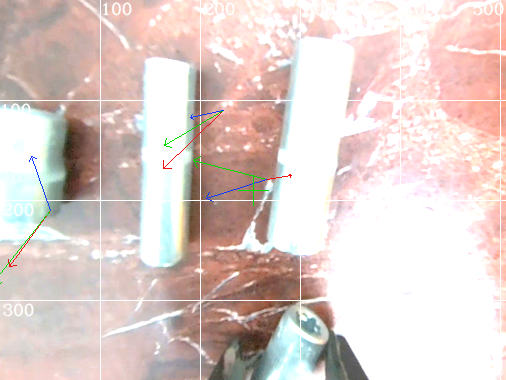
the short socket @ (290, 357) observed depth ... 8.6 cm.
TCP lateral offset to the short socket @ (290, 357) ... 0.1 cm right.
